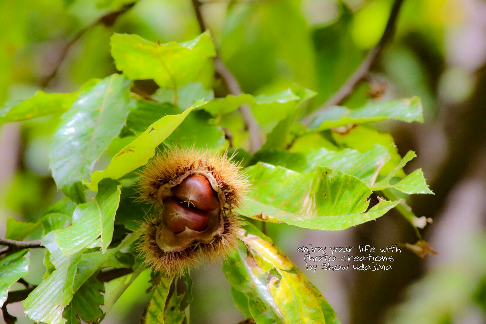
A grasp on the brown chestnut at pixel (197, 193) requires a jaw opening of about 2.6 cm.
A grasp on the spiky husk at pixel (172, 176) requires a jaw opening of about 6.4 cm.
